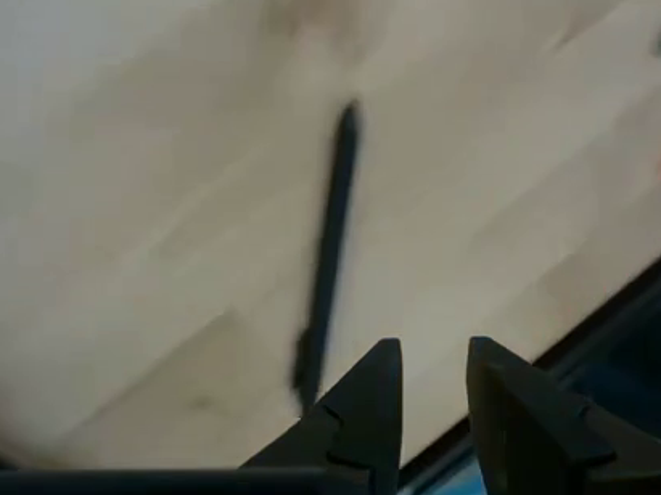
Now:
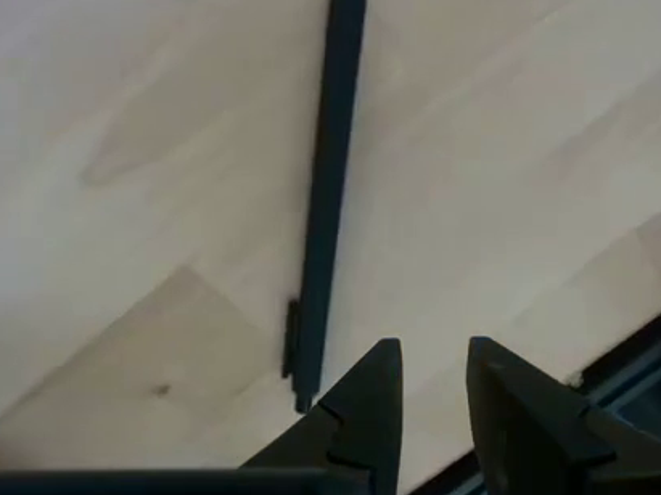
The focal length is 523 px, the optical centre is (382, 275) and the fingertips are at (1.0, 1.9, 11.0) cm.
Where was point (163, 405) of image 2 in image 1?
[205, 415]
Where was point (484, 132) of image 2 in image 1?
[440, 209]
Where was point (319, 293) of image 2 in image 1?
[322, 323]
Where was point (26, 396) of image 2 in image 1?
[99, 410]
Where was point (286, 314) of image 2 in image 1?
[297, 340]
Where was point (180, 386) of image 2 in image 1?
[218, 400]
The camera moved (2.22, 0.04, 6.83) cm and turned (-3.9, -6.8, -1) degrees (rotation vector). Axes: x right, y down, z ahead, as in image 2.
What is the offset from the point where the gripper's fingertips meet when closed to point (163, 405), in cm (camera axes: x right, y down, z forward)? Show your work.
In image 1: (205, 415)
Lens distortion: small
Corrected for the turn = (205, 415) rotated by (3.9, 6.8, 1) degrees = (272, 371)
Shift in x = 272 - 163 = 109 px
Pixels from centre = 272 - 382 = -110 px
Depth = (focal length * move right - pixels from centre * move ahead) / shift = (523 * 2.22 - (-110) * 6.83) / 109 = (1161.06 - (-751.3)) / 109 = 1912.36 / 109 = 17.5 cm
Right of the camera = (x - centre x) * depth / focal length = (163 - 382) * 17.5 / 523 = -7.3 cm
Down from the camera = (y - centre y) * depth / focal length = (405 - 275) * 17.5 / 523 = 4.3 cm
Offset = (right, down, depth) - fingertips = (-7.3, 4.3, 17.5) - (1.0, 1.9, 11.0) = (-8.3, 2.4, 6.5) cm
Between the fingers? no
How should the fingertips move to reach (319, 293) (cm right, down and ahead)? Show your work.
In image 1: (322, 323)
Lens distortion: small
Corrected for the turn = (322, 323) rotated by (3.9, 6.8, 1) degrees = (384, 287)
Shift in x = 384 - 319 = 65 px
Pixels from centre = 384 - 382 = 2 px
Depth = (focal length * move right - pixels from centre * move ahead) / shift = (523 * 2.22 - 2 * 6.83) / 65 = (1161.06 - 13.66) / 65 = 1147.4 / 65 = 17.7 cm
Right of the camera = (x - centre x) * depth / focal length = (319 - 382) * 17.7 / 523 = -2.1 cm
Down from the camera = (y - centre y) * depth / focal length = (293 - 275) * 17.7 / 523 = 0.6 cm
Offset = (right, down, depth) - fingertips = (-2.1, 0.6, 17.7) - (1.0, 1.9, 11.0) = (-3.1, -1.3, 6.7) cm
Between the fingers? no
